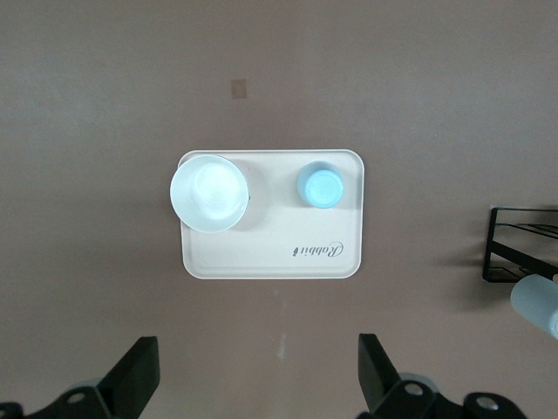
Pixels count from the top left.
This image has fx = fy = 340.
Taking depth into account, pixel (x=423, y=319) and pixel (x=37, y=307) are 70.5 centimeters apart.
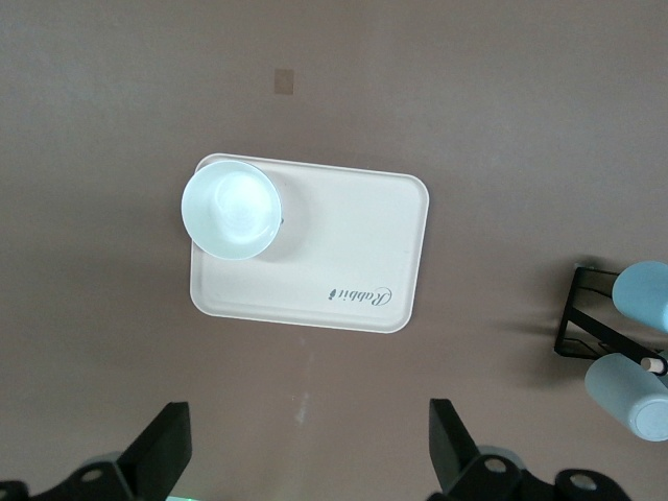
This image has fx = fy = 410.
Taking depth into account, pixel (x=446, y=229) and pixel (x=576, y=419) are 36.5 centimeters apart.
